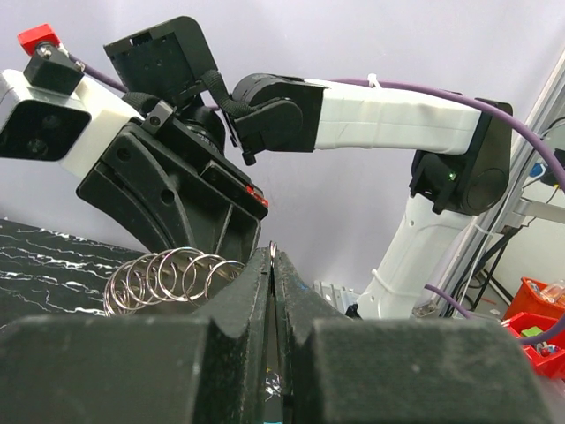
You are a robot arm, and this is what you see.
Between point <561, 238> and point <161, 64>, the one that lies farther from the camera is point <561, 238>.
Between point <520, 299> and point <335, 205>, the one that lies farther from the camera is point <520, 299>.
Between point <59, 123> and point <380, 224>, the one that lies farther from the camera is point <380, 224>.
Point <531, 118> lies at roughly 65.0 centimeters from the camera.
